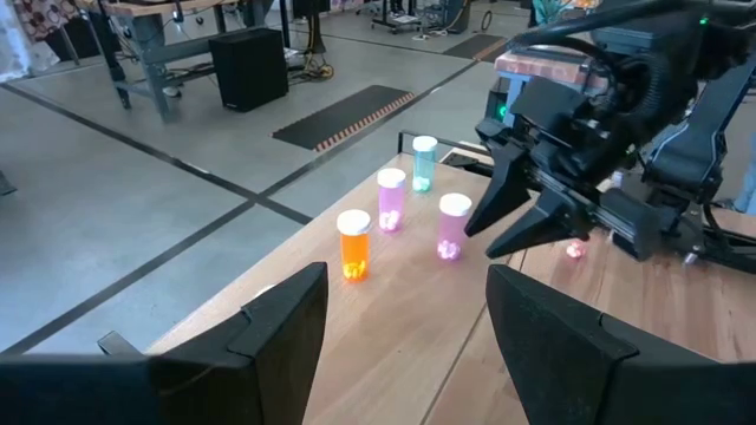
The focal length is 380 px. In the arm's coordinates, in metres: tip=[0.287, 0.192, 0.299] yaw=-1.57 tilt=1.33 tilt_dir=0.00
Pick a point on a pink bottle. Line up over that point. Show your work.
Pink bottle: pixel (455, 204)
Going straight down, the gripper lands: below the image
Error right in the image ≈ 0.053 m
Error up in the image ≈ 0.195 m
Image right, in the arm's axes = (cos(yaw), sin(yaw)) = (cos(-1.57), sin(-1.57)) = (0.001, -1.000)
Image up, in the arm's axes = (-sin(yaw), cos(yaw)) = (1.000, 0.001)
Move = error right × image right + error up × image up = 0.053 × (0.001, -1.000) + 0.195 × (1.000, 0.001) = (0.195, -0.053) m
Target = tip + move = (0.287, 0.192) + (0.195, -0.053) = (0.482, 0.139) m
Length of the move = √(0.195² + (-0.053)²) = 0.202 m
Already lined up (within 0.02 m)? 0.202 ≥ 0.02, so no
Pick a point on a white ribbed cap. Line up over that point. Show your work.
White ribbed cap: pixel (392, 177)
Going straight down, the gripper lands: below the image
Error right in the image ≈ 0.001 m
Error up in the image ≈ 0.242 m
Image right, in the arm's axes = (cos(yaw), sin(yaw)) = (cos(-1.57), sin(-1.57)) = (0.001, -1.000)
Image up, in the arm's axes = (-sin(yaw), cos(yaw)) = (1.000, 0.001)
Move = error right × image right + error up × image up = 0.001 × (0.001, -1.000) + 0.242 × (1.000, 0.001) = (0.242, -0.001) m
Target = tip + move = (0.287, 0.192) + (0.242, -0.001) = (0.529, 0.191) m
Length of the move = √(0.242² + (-0.001)²) = 0.242 m
Already lined up (within 0.02 m)? 0.242 ≥ 0.02, so no
